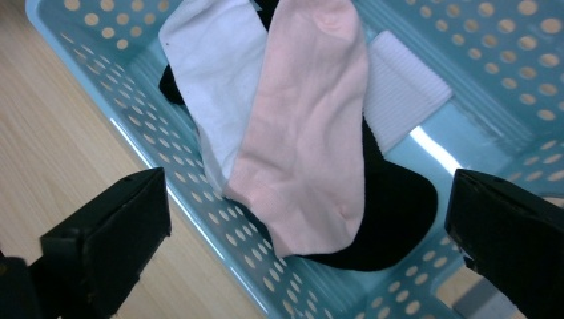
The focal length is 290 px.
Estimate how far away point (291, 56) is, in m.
0.184
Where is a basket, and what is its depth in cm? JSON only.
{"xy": [488, 43], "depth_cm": 18.4}
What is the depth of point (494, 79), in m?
0.199
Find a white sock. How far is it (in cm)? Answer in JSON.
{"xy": [212, 35], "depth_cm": 23.5}
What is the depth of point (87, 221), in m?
0.059
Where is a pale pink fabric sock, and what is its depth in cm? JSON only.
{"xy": [297, 181], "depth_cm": 18.2}
